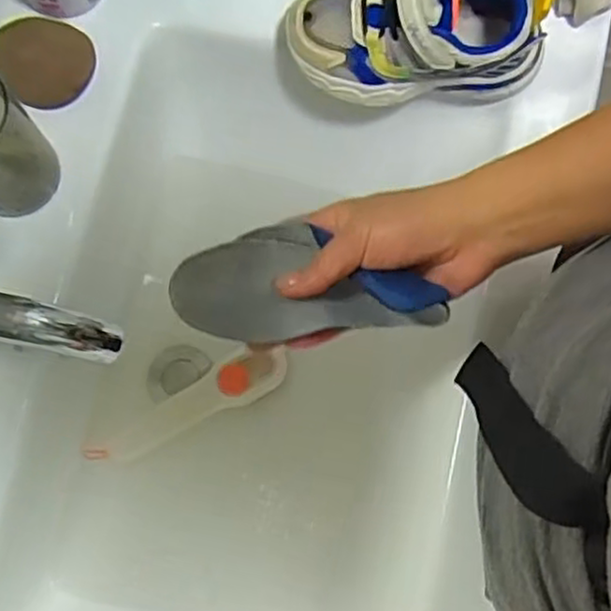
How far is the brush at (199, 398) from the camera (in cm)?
59.9
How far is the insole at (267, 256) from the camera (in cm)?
42.2
